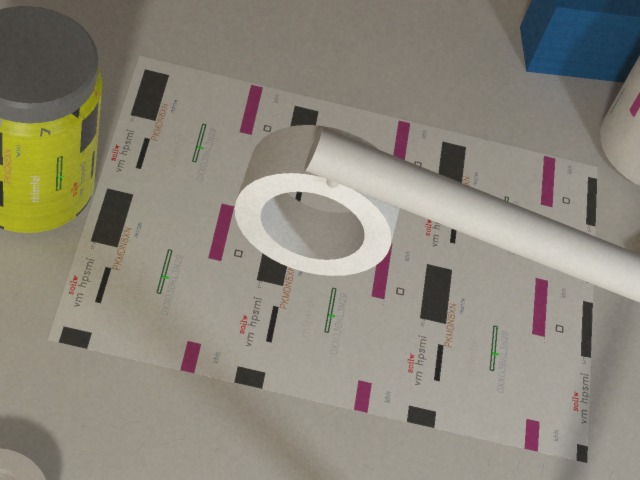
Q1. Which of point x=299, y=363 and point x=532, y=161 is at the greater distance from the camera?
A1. Point x=532, y=161.

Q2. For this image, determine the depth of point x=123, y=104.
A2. About 79.6 centimeters.

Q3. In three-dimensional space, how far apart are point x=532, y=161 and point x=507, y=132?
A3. About 2.6 centimeters.

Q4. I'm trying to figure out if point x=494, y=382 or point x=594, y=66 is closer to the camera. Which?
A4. Point x=494, y=382.

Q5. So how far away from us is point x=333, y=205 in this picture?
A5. About 78.3 centimeters.

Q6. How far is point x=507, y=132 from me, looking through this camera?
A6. About 84.2 centimeters.

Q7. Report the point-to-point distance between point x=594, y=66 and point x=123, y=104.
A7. About 31.1 centimeters.

